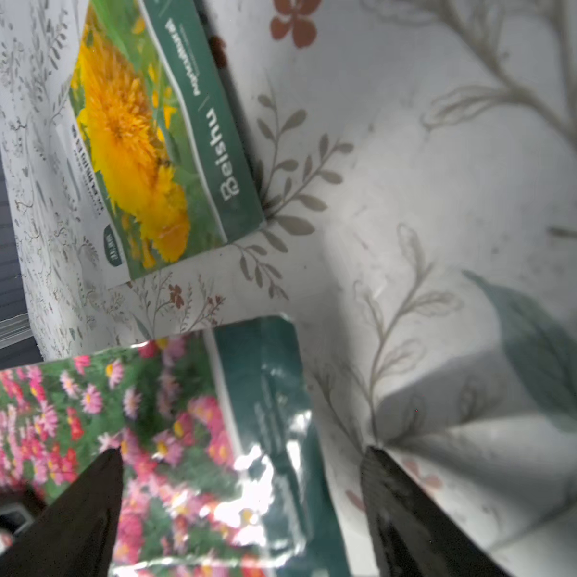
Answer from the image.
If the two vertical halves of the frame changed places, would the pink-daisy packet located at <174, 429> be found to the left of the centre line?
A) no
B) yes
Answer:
A) no
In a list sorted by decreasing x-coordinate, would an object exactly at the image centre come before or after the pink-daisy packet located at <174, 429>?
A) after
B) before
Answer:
B) before
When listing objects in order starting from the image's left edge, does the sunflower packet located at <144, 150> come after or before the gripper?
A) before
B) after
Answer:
A) before
